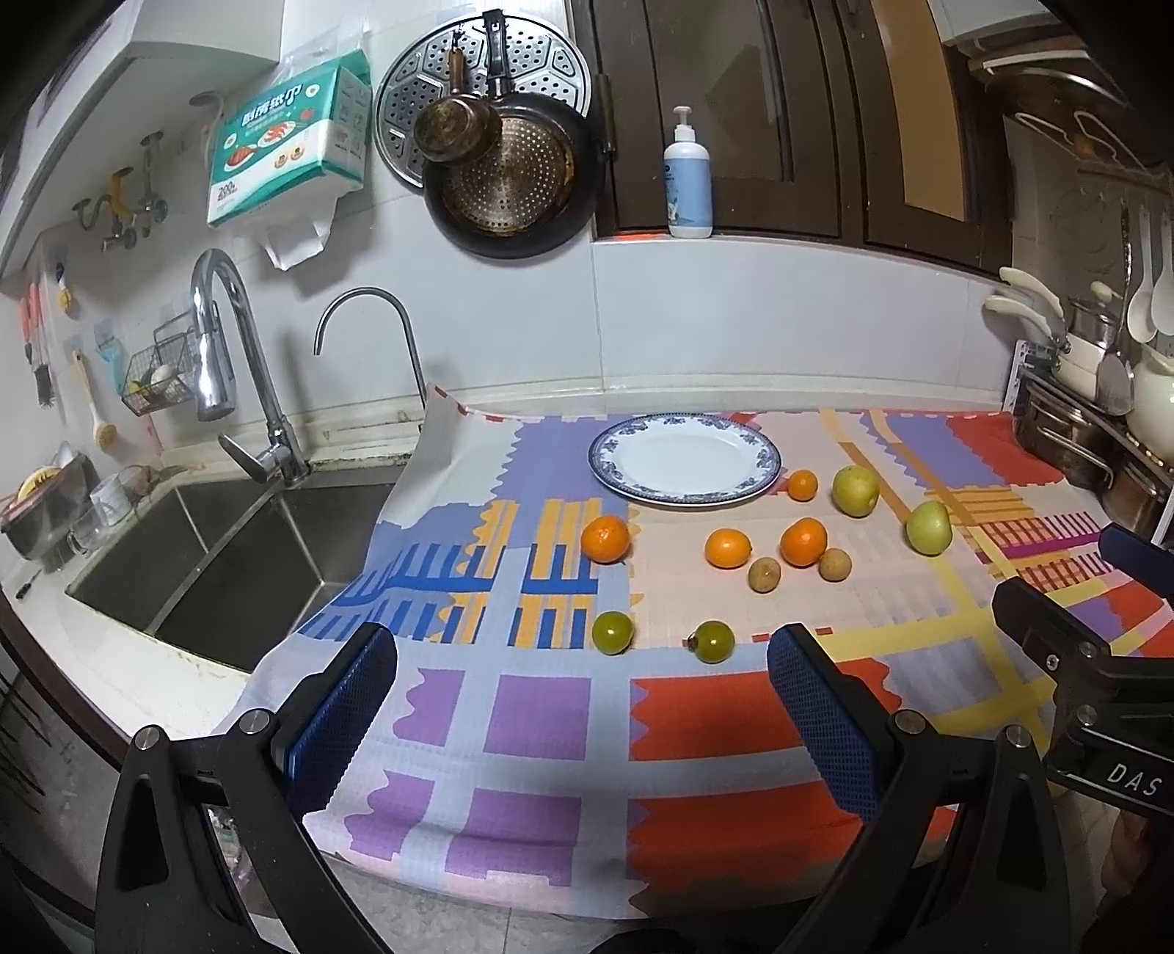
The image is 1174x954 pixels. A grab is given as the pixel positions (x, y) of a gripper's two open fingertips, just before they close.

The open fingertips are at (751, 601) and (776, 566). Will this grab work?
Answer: Yes

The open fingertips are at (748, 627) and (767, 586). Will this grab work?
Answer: No

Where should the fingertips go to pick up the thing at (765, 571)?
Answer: [[734, 576], [791, 588]]

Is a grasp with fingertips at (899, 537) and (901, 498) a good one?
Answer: No

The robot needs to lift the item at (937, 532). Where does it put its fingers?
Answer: [[893, 529], [960, 543]]

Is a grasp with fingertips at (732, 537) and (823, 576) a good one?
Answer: No

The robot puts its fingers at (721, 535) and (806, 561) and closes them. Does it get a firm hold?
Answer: No

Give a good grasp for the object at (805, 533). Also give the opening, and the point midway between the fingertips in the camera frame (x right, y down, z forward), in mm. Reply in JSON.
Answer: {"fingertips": [[773, 545], [857, 573]], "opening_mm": 77, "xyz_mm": [192, 50, 334]}

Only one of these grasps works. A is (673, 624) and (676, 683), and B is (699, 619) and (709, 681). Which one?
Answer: B

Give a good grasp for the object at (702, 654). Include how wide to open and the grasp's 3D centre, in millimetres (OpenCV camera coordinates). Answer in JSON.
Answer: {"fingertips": [[702, 616], [718, 683]], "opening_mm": 58, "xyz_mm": [86, 100, 281]}

